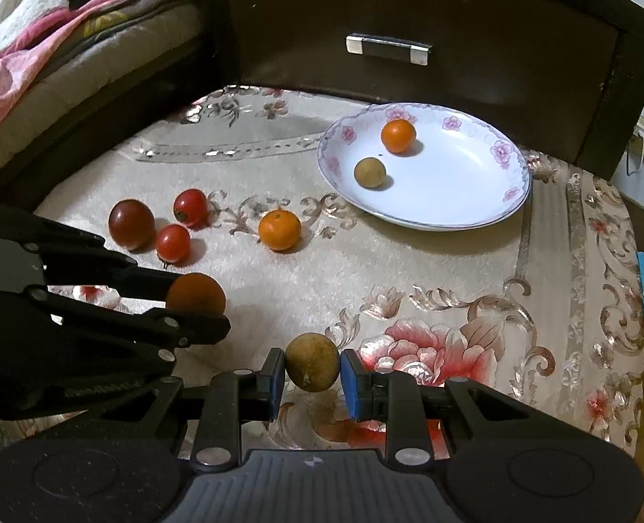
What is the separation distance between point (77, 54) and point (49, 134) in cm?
10.2

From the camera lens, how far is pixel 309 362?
130 mm

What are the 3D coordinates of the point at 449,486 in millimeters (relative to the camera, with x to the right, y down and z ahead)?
(22, 38, 45)

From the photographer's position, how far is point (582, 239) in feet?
0.750

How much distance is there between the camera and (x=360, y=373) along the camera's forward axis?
101 millimetres

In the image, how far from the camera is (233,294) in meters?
0.227

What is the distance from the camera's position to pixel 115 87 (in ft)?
1.079

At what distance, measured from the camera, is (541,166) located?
28.4cm

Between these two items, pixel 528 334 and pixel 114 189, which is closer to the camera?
pixel 528 334

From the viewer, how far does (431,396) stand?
83 millimetres

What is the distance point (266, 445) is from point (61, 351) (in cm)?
12.1

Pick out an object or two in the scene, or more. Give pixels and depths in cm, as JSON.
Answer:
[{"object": "brown longan", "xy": [312, 361], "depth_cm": 13.0}, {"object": "flowered cloth", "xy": [451, 296], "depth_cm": 21.2}]

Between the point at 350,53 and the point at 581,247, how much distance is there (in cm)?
30.7

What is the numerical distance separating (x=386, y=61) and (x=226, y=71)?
24.4cm

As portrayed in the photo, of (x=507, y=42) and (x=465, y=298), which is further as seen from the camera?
(x=507, y=42)

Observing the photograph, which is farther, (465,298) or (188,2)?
(188,2)

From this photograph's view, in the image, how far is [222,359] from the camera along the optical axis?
197 millimetres

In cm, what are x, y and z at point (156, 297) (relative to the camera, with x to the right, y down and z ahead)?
(-9.7, 2.0, 18.0)
